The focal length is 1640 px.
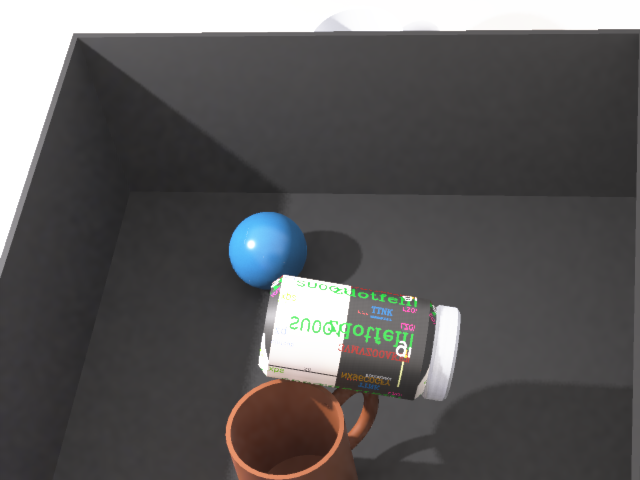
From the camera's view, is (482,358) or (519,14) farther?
(519,14)

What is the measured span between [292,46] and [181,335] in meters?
0.226

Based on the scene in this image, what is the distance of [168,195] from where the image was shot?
1.281 metres

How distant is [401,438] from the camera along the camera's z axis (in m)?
1.109

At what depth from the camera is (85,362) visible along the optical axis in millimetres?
1188

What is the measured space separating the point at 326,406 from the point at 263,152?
25.9 cm

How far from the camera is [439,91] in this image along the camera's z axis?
1155 millimetres

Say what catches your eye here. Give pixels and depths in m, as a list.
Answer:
- ball [267,249]: 1.166 m

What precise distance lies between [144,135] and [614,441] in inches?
16.46

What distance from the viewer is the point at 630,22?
1336 millimetres

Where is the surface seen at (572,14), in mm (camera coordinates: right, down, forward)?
(208, -186, 1351)

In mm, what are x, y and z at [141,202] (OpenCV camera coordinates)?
(-140, -29, 1280)

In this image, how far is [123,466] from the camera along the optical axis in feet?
3.694

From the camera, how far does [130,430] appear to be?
3.754 feet

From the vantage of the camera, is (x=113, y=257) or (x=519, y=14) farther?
(x=519, y=14)

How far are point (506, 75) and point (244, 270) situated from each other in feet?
0.761

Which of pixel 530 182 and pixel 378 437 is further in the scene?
pixel 530 182

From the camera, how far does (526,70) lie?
1128 mm
